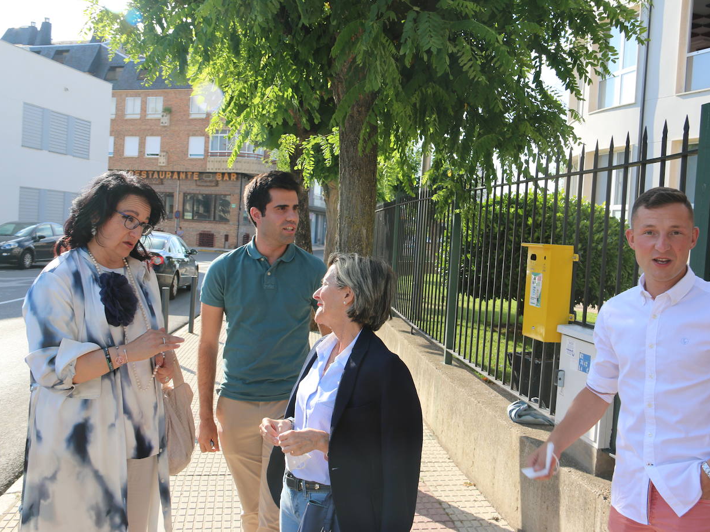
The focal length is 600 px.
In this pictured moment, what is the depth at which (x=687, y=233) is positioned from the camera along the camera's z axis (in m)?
1.99

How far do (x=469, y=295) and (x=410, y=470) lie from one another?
3798 millimetres

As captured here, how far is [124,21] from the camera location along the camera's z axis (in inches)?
172

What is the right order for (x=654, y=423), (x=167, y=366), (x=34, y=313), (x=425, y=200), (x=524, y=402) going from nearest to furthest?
(x=654, y=423), (x=34, y=313), (x=167, y=366), (x=524, y=402), (x=425, y=200)

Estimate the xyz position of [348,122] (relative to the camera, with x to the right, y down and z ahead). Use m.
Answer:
(-0.05, -1.13, 4.75)

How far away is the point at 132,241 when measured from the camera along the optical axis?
2610 millimetres

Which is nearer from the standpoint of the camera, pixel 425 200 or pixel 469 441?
pixel 469 441

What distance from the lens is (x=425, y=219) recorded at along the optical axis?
6997mm

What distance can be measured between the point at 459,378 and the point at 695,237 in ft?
10.9

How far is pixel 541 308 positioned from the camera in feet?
12.1

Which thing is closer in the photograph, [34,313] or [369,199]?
[34,313]

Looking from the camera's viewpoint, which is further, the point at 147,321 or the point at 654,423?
the point at 147,321

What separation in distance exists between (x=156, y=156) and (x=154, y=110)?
3.37 metres

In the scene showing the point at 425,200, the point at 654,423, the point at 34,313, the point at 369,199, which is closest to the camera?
the point at 654,423

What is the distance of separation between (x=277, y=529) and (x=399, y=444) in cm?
114

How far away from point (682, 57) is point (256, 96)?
39.0 feet

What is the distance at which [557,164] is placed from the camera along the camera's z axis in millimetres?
3897

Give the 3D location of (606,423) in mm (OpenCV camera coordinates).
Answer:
(1317, 827, 3155)

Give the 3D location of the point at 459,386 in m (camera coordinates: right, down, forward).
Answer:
(0.85, 0.98, 4.90)

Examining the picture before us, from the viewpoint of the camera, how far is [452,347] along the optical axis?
18.9ft

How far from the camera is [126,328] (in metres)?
2.55

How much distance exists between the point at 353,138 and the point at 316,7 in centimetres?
113

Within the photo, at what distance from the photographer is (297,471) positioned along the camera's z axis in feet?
7.29
